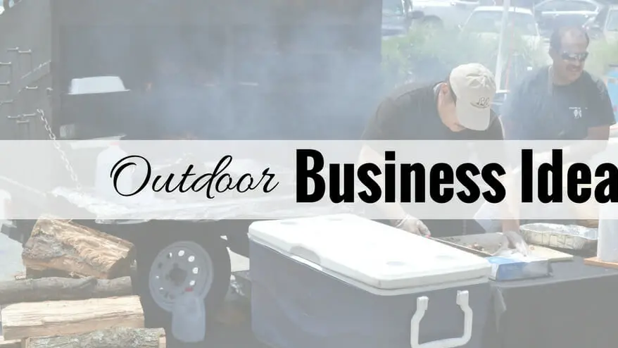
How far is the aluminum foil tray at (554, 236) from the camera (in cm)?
385.5
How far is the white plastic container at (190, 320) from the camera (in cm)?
512.1
